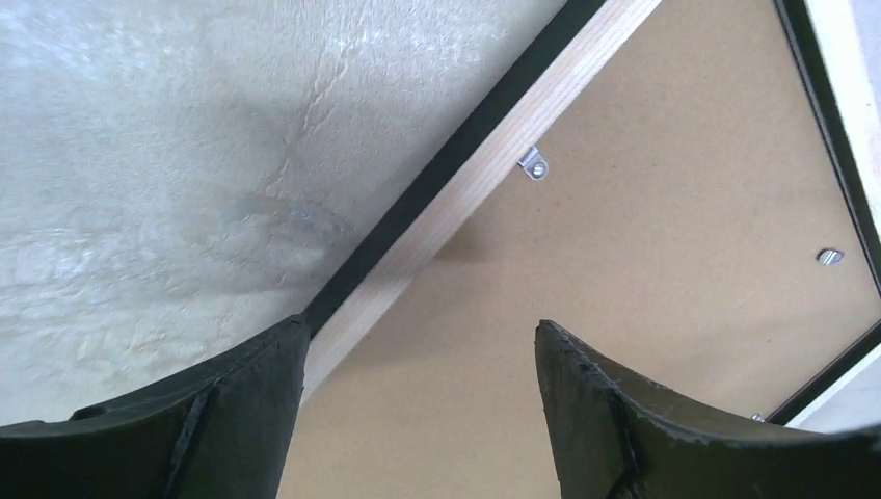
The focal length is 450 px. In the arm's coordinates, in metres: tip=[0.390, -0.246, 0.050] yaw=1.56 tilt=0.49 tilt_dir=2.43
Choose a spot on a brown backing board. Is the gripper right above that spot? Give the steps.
Brown backing board: at (652, 248)
Going straight down, the gripper lands at: (408, 296)
Gap right in the picture: about 0.118 m
Gap up in the picture: about -0.002 m
Picture right, in the arm's axes = (cos(yaw), sin(yaw)) = (cos(1.56), sin(1.56)) = (0.011, 1.000)
Picture up, in the arm's axes = (-sin(yaw), cos(yaw)) = (-1.000, 0.011)
Move = gap right * picture right + gap up * picture up = 0.118 * (0.011, 1.000) + (-0.002) * (-1.000, 0.011) = (0.003, 0.118) m
Goal = tip + move = (0.390, -0.246) + (0.003, 0.118) = (0.393, -0.128) m
Distance to move = sqrt(0.003^2 + 0.118^2) = 0.118 m
Lined up (within 0.02 m)? 0.118 >= 0.02, so no
